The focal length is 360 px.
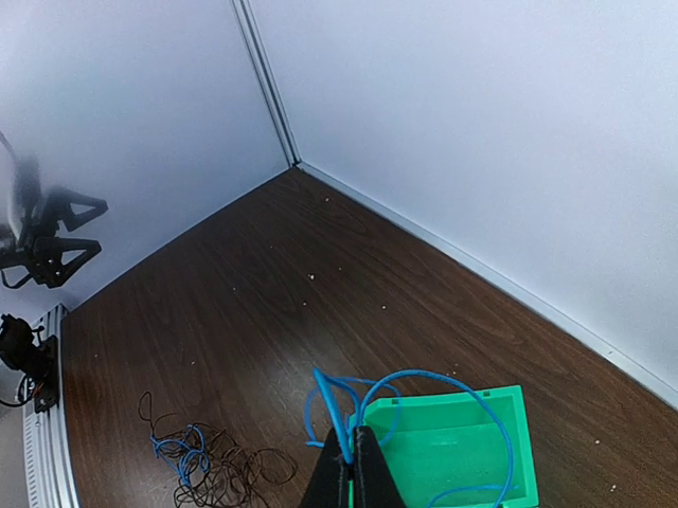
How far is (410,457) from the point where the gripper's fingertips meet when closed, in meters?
0.31

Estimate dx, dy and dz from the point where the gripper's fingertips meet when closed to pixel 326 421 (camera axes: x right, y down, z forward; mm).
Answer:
(-23, 150, 309)

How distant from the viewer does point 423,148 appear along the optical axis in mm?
510

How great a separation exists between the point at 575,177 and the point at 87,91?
83.5 centimetres

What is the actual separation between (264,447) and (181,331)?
10.43 inches

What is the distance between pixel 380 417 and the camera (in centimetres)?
34.2

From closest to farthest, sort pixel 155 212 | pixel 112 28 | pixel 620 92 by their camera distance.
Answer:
pixel 620 92 < pixel 112 28 < pixel 155 212

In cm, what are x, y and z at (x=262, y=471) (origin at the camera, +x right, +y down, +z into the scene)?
(-9.8, 26.1, 36.5)

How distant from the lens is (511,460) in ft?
0.89

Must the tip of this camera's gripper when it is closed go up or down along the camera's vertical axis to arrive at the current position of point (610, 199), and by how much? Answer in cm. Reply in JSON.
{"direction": "up", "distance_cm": 10.8}

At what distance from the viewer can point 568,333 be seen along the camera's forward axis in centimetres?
40.2

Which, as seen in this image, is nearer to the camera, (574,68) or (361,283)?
(574,68)

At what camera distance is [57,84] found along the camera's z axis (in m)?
0.50

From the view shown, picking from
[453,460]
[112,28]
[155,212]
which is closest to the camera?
[453,460]

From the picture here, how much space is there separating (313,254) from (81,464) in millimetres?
542

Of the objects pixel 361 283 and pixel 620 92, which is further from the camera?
pixel 361 283

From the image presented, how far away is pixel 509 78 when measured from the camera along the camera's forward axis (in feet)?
1.06

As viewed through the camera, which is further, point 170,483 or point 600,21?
point 170,483

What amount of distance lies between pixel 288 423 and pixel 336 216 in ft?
1.32

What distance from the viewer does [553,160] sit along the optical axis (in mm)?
335

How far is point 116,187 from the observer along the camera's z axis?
0.68 m

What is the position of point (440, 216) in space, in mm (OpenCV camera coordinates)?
(155, -57, 568)

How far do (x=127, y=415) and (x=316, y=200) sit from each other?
0.54 meters

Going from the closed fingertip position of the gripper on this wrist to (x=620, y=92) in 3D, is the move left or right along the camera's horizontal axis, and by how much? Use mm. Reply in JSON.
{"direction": "right", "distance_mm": 242}

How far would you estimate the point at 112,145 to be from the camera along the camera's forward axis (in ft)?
2.08

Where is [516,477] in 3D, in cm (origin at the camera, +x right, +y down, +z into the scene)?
(15.5, 20.4, 25.4)

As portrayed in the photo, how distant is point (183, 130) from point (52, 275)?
0.51 metres
